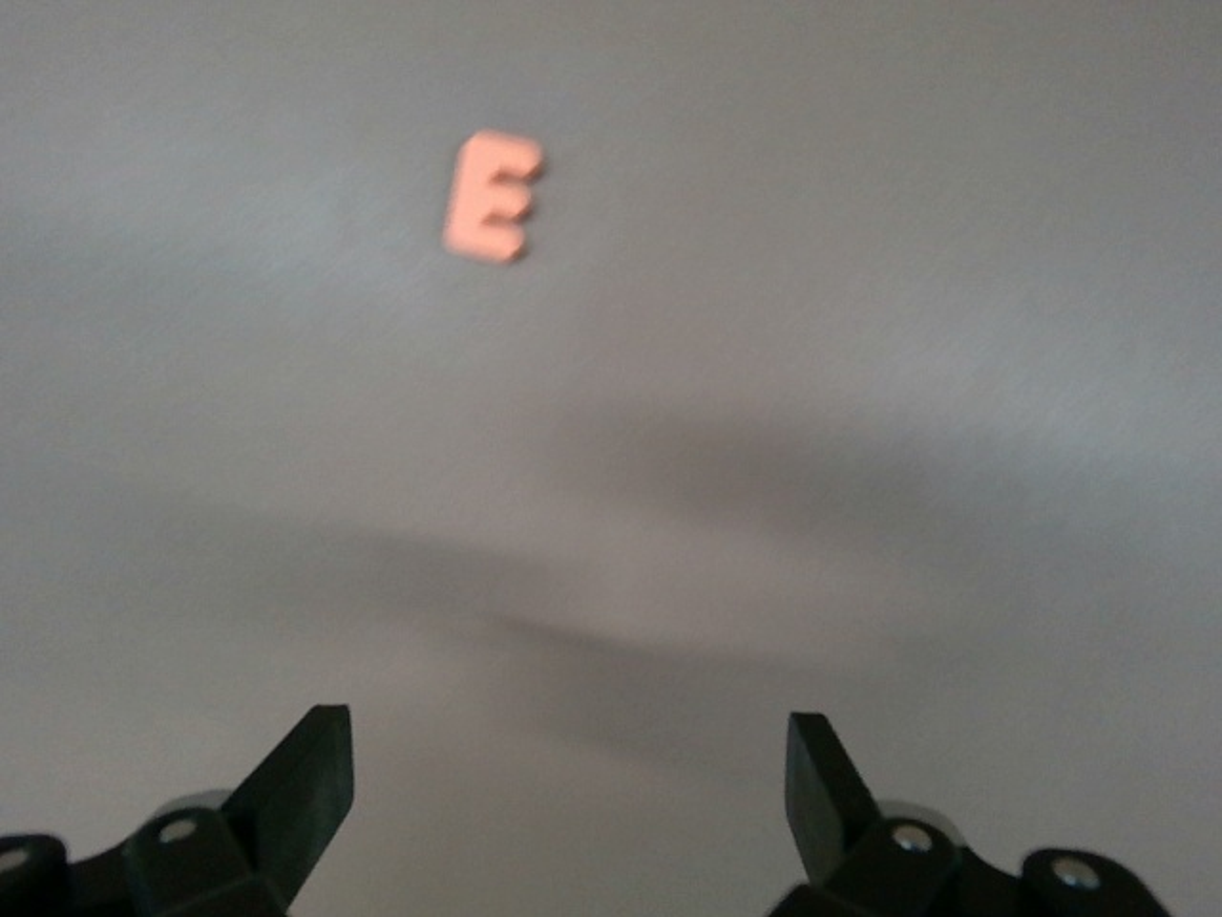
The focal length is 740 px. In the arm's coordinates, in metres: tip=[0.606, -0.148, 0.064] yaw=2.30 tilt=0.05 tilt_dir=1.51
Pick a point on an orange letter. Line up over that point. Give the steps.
Orange letter: pixel (489, 199)
Going straight down, the gripper lands at: (576, 634)
Gap right in the picture ≈ -0.022 m
Gap up in the picture ≈ 0.132 m
Picture right, in the arm's axes = (cos(yaw), sin(yaw)) = (cos(2.30), sin(2.30)) = (-0.666, 0.746)
Picture up, in the arm's axes = (-sin(yaw), cos(yaw)) = (-0.746, -0.666)
Move = gap right × picture right + gap up × picture up = -0.022 × (-0.666, 0.746) + 0.132 × (-0.746, -0.666) = (-0.084, -0.104) m
New position = tip + move = (0.606, -0.148) + (-0.084, -0.104) = (0.522, -0.252) m
Distance to move = √((-0.084)² + (-0.104)²) = 0.134 m
Lined up before moving (within 0.02 m)? 0.134 ≥ 0.02, so no
